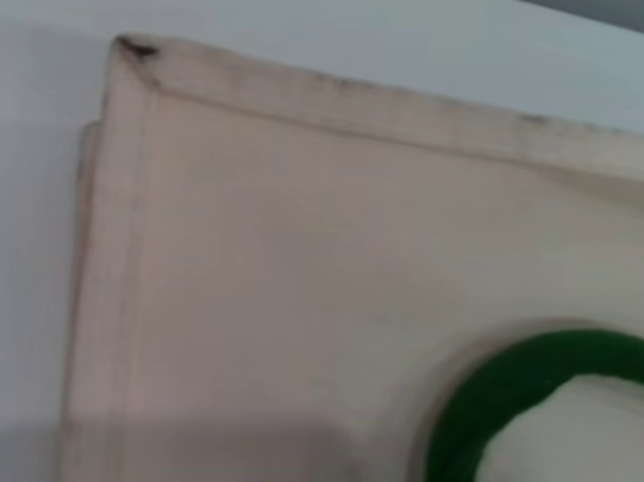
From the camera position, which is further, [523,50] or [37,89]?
[523,50]

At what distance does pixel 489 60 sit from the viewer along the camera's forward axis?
440mm

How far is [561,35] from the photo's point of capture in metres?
0.464

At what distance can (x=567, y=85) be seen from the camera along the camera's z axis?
45.5cm

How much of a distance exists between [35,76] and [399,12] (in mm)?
208

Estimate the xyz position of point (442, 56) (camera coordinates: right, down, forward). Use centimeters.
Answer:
(7.0, -10.8, 42.6)

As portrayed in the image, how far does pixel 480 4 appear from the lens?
447 mm

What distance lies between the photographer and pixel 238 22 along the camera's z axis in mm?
377

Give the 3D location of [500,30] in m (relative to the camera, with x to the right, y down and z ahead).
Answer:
(0.109, -0.129, 0.449)

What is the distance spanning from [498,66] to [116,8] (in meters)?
0.224

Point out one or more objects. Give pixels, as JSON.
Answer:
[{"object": "green handle", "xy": [492, 392]}, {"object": "handbag", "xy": [289, 285]}]

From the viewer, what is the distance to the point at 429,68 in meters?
0.418

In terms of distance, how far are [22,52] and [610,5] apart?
400 millimetres

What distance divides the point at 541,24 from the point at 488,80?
0.062 meters

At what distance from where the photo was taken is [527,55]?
0.451 meters

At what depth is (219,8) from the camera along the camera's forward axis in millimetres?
375
